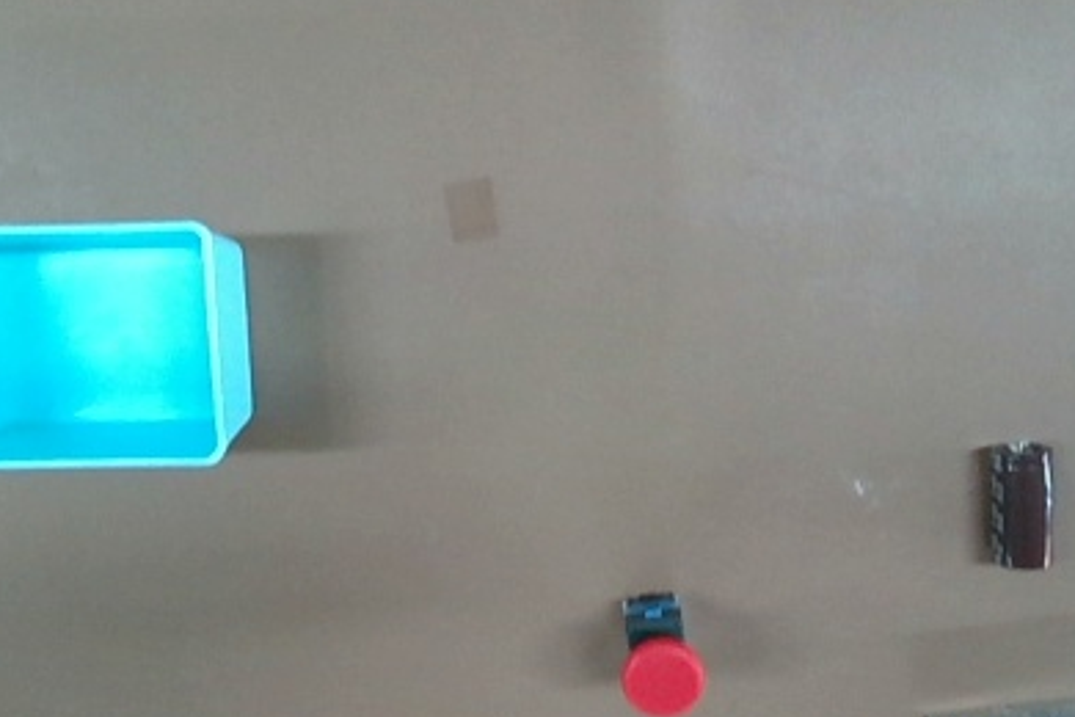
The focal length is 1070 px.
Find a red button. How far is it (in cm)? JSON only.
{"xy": [665, 671], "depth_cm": 49.8}
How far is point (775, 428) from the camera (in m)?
0.56
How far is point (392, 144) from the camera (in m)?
0.53
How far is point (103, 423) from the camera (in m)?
0.55
